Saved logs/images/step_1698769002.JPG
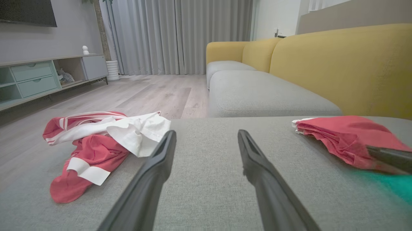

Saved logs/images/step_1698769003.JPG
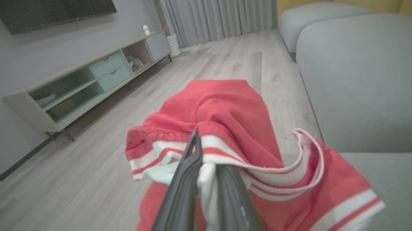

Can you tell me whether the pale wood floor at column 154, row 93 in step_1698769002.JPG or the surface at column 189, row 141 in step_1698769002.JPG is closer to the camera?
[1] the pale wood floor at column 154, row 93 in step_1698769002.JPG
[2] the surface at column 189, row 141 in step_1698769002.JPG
[2]
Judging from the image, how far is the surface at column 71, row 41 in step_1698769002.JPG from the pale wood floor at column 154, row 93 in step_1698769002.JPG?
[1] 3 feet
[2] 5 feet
[2]
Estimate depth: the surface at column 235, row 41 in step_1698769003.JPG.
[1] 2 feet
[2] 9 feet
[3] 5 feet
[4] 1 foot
[2]
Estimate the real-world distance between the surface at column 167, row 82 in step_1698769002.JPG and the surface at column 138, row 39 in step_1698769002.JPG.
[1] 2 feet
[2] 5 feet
[2]
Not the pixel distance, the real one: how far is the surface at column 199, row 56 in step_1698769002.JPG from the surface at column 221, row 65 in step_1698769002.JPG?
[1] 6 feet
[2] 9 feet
[1]
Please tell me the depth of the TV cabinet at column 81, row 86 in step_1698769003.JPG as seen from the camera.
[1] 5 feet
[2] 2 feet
[1]
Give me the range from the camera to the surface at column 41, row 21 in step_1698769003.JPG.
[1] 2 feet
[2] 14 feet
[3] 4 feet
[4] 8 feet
[3]
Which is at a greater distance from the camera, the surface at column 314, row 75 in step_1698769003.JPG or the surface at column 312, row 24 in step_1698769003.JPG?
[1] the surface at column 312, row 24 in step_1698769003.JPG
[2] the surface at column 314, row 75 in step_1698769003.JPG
[1]
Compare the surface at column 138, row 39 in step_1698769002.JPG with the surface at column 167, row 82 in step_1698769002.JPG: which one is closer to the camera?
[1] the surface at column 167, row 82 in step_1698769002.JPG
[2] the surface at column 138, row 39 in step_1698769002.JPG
[1]
